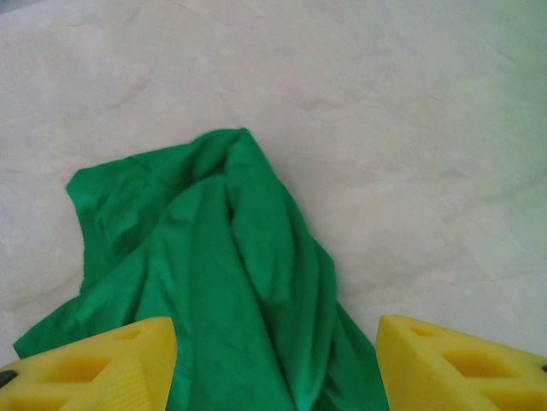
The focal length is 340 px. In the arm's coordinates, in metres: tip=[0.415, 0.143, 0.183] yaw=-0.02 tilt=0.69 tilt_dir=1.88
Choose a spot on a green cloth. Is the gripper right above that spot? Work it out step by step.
Green cloth: at (198, 239)
Spot straight below the gripper: (327, 296)
Error right in the picture ≈ -0.089 m
Error up in the picture ≈ 0.039 m
Picture right, in the arm's axes = (cos(yaw), sin(yaw)) = (cos(-0.02), sin(-0.02)) = (1.000, -0.020)
Picture up, in the arm's axes = (-sin(yaw), cos(yaw)) = (0.020, 1.000)
Move = error right * picture right + error up * picture up = -0.089 * (1.000, -0.020) + 0.039 * (0.020, 1.000) = (-0.088, 0.041) m
New position = tip + move = (0.415, 0.143) + (-0.088, 0.041) = (0.327, 0.184) m
Distance to move = sqrt((-0.088)^2 + 0.041^2) = 0.097 m
Lined up (within 0.02 m)? 0.097 >= 0.02, so no
